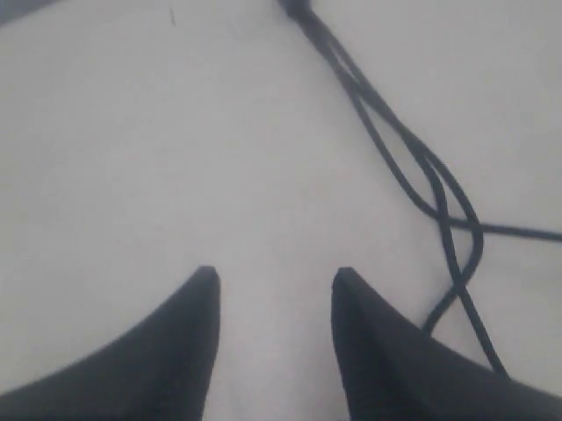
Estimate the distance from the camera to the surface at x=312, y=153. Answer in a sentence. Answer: From where the picture was taken, the surface at x=312, y=153 is about 387 mm away.
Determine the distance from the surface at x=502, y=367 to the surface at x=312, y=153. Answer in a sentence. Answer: The vector from the surface at x=502, y=367 to the surface at x=312, y=153 has a length of 218 mm.
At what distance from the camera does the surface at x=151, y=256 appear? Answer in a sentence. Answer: From the viewpoint of this photo, the surface at x=151, y=256 is 365 mm away.
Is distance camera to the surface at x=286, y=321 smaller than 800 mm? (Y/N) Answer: Y
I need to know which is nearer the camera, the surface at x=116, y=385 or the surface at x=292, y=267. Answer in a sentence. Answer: Between the surface at x=116, y=385 and the surface at x=292, y=267, the one closer to the camera is the surface at x=116, y=385.
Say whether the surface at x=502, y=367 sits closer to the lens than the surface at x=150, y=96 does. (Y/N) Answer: Y
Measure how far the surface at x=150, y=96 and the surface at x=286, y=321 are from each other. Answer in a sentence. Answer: The 3D distance between the surface at x=150, y=96 and the surface at x=286, y=321 comes to 255 mm.
